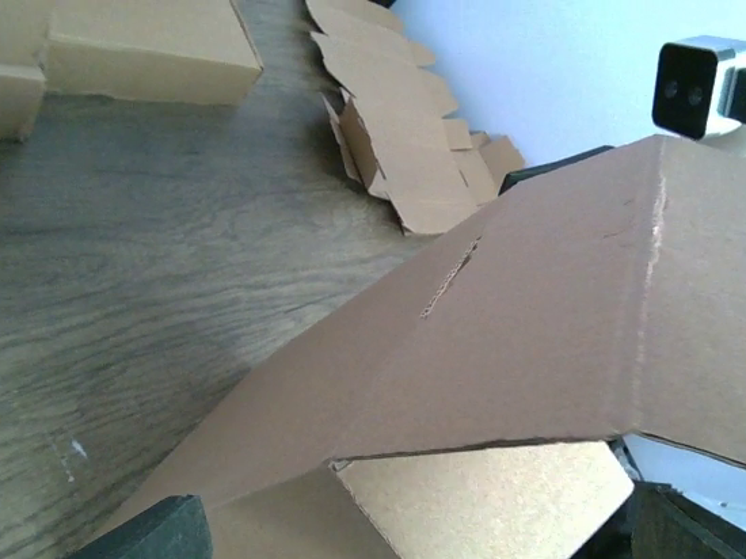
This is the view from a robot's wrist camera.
The fingertips would draw even with the cardboard at pixel [171, 50] after a forward move of 39 centimetres.
Right now, the paper box at pixel [653, 288] is 7 centimetres from the gripper tips.
Horizontally, the cardboard at pixel [171, 50] is offset from the gripper to the left.
